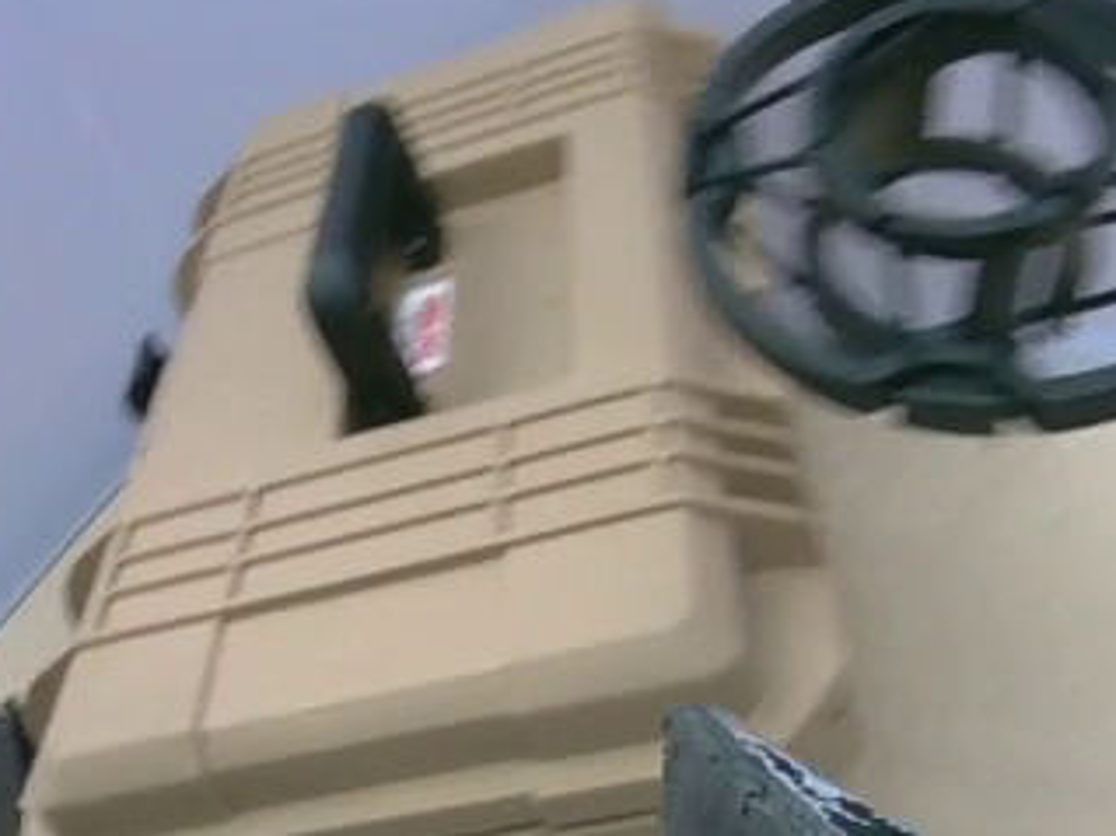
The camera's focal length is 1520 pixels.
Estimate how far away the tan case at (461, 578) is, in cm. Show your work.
Physical size ≈ 22.1 cm
Edge pixels: (61, 664), (807, 504)
Size in pixels = √((807 - 61)² + (664 - 504)²) = 763 px
Distance = focal length × physical size / size in pixels = 1520 × 22.1 / 763 = 44.0 cm
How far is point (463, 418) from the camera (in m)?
0.47
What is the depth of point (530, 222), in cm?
58.7
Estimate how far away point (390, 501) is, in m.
0.45
